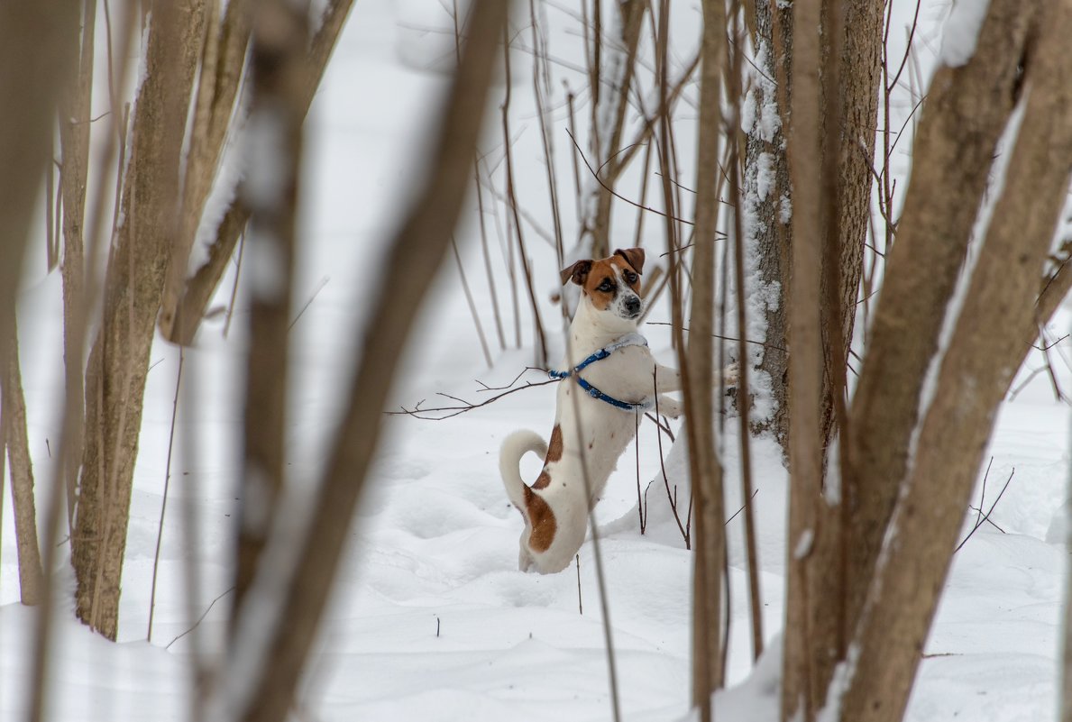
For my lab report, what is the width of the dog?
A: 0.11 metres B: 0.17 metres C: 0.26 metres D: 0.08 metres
B
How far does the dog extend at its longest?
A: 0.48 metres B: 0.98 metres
A
